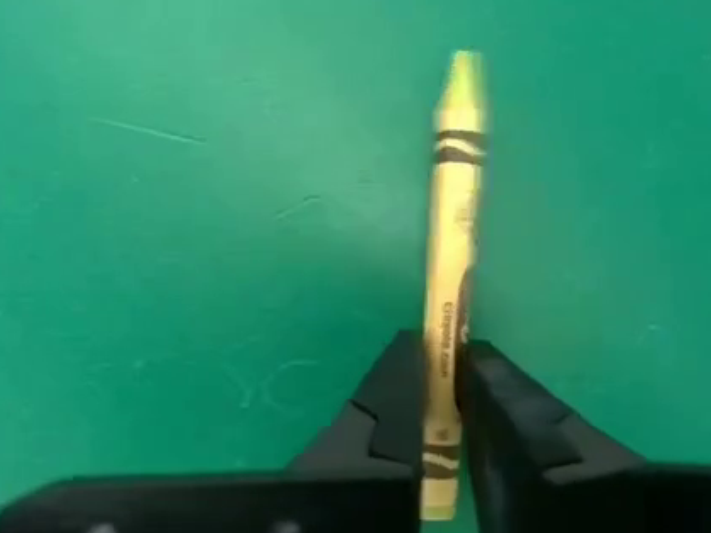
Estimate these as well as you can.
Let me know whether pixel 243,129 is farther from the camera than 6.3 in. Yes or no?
no
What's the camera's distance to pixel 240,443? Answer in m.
Depth: 0.100 m.
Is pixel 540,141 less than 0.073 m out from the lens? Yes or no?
no
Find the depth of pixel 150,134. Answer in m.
Around 0.101 m.
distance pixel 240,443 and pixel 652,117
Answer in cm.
9.8 cm or so.
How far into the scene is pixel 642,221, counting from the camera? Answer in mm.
Approximately 100 mm.
